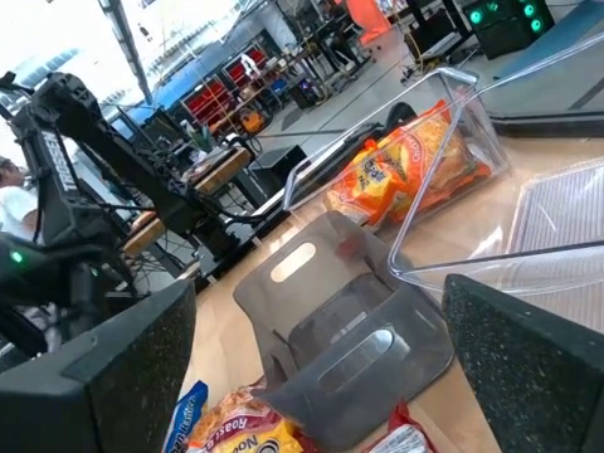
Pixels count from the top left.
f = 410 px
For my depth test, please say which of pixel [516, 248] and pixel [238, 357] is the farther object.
pixel [238, 357]
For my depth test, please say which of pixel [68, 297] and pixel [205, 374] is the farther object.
pixel [205, 374]
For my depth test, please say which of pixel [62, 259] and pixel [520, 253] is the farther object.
pixel [62, 259]
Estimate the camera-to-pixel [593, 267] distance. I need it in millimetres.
197
